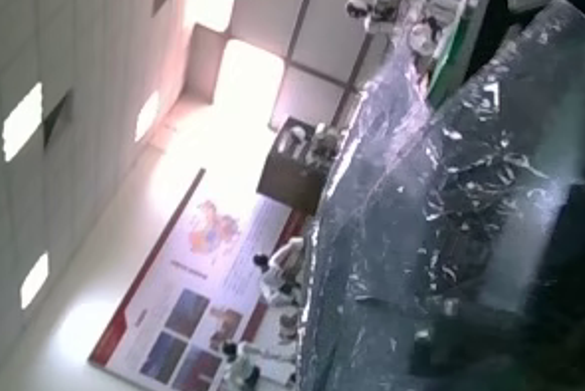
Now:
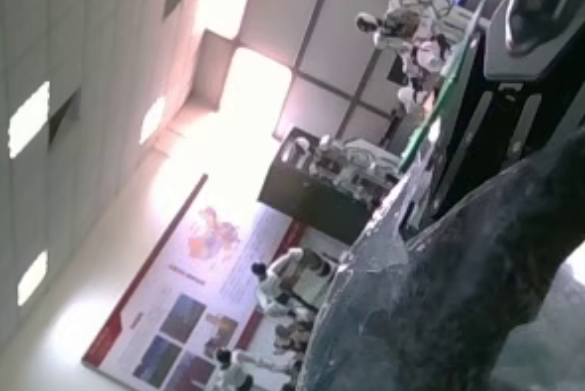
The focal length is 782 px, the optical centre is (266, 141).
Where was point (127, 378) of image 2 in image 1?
[135, 375]
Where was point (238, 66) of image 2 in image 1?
[230, 58]
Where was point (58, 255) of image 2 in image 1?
[59, 256]
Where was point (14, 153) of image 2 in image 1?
[10, 157]
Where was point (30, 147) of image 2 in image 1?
[26, 150]
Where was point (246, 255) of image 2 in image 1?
[247, 247]
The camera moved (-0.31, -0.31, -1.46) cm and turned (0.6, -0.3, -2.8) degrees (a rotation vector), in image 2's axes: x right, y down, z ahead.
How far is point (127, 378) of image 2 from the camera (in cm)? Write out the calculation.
Match in image 1: (135, 375)
Lens distortion: small
Without the rotation = (135, 375) rotated by (-0.6, 0.3, 2.8) degrees = (127, 377)
Disparity in y = 377 - 378 = -1 px, too small to triangulate
Depth ≈ 850.7 cm
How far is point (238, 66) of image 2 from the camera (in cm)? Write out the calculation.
Match in image 1: (230, 58)
Lens distortion: small
Without the rotation = (230, 58) rotated by (-0.6, 0.3, 2.8) degrees = (238, 65)
Disparity in y = 65 - 66 = -1 px, too small to triangulate
Depth ≈ 980.6 cm
